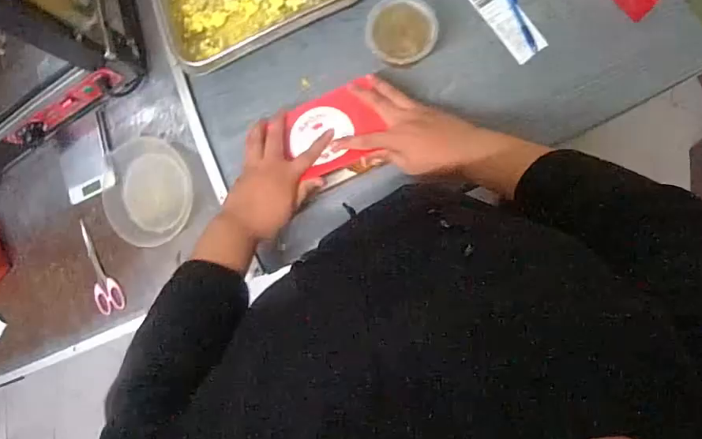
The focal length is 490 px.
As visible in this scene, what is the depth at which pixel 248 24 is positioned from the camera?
0.674 m

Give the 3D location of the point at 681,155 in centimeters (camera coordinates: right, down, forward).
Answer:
(111.0, -18.2, 136.3)

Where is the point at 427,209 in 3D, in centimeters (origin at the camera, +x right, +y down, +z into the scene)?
(7.1, -0.9, 44.8)

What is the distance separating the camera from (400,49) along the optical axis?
23.10 inches

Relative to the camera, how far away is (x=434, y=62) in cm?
64.9

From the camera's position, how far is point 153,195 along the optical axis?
2.306ft

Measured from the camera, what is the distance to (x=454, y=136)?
561 millimetres

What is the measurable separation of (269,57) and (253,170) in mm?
211

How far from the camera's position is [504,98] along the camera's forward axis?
0.651 m

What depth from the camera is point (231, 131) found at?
717 mm

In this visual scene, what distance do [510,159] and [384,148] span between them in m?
0.151

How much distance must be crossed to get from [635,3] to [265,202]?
632 millimetres

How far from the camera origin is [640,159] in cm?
135.9

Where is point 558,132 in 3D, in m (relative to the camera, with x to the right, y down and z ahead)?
(0.305, -0.123, 0.662)

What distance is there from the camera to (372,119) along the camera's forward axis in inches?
23.19
